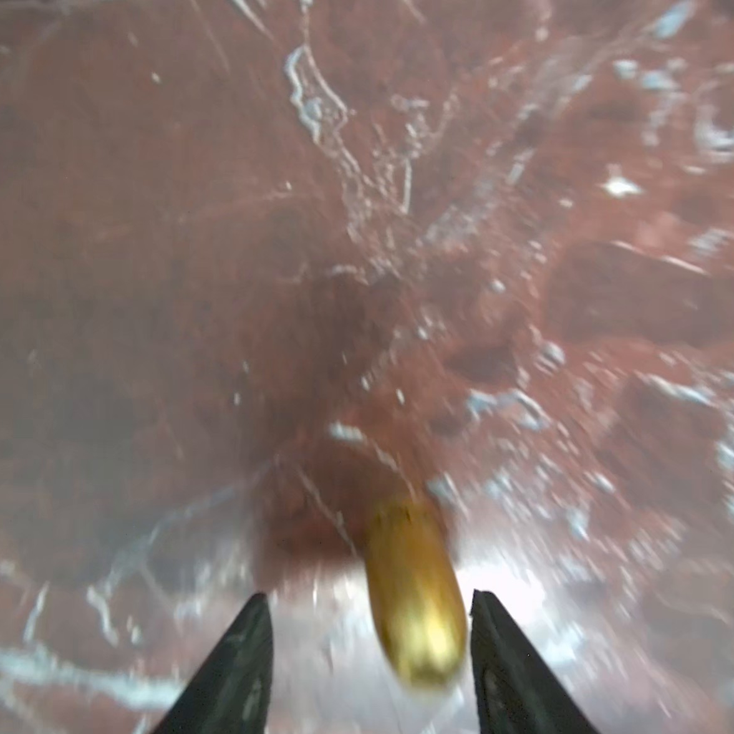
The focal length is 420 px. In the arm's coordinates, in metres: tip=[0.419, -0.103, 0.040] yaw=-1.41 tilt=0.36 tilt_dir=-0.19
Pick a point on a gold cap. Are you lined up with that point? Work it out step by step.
Gold cap: at (411, 595)
Going straight down, the gripper lands at: (365, 578)
Offset right in the picture: about 0.005 m
Offset up in the picture: about 0.015 m (as if seen from straight overhead; perspective puts the point's pixel below the landing spot)
Picture right, in the arm's axes = (cos(yaw), sin(yaw)) = (cos(-1.41), sin(-1.41)) = (0.160, -0.987)
Picture up, in the arm's axes = (-sin(yaw), cos(yaw)) = (0.987, 0.160)
Move = offset right * picture right + offset up * picture up = 0.005 * (0.160, -0.987) + 0.015 * (0.987, 0.160) = (0.016, -0.003) m
Goal = tip + move = (0.419, -0.103) + (0.016, -0.003) = (0.435, -0.106) m
Distance to move = sqrt(0.016^2 + (-0.003)^2) = 0.016 m
Lined up (within 0.02 m)? 0.016 < 0.02, so yes
